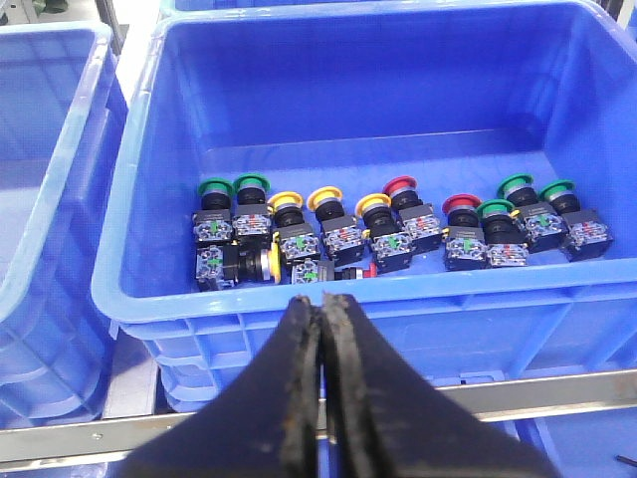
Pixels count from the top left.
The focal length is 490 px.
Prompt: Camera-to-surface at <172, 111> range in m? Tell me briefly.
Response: About 0.448 metres from the camera.

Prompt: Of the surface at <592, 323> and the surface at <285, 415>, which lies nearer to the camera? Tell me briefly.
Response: Looks like the surface at <285, 415>.

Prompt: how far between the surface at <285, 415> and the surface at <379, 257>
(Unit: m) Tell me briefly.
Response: Around 0.391 metres, point to point.

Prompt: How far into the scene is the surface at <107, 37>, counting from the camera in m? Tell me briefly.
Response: I'd say 0.445 metres.

